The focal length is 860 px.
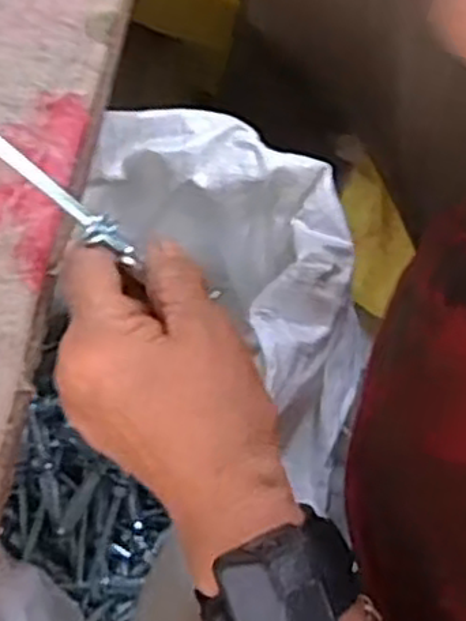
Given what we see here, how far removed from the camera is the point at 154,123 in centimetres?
50.1

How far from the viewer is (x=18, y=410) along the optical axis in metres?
0.358

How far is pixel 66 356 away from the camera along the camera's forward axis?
33.0 cm

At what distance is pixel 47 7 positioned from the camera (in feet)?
1.353

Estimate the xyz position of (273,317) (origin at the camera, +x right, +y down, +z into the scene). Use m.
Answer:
(0.023, 0.004, 0.492)

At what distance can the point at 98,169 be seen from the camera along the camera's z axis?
1.610 feet

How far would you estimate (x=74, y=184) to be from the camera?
1.266 ft

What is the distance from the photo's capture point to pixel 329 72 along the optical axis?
0.591 metres

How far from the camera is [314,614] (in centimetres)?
27.3

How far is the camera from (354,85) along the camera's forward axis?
0.593 m

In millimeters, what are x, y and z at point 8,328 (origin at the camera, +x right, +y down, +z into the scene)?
(-93, 7, 359)

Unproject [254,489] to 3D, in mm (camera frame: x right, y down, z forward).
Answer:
(8, 66, 318)
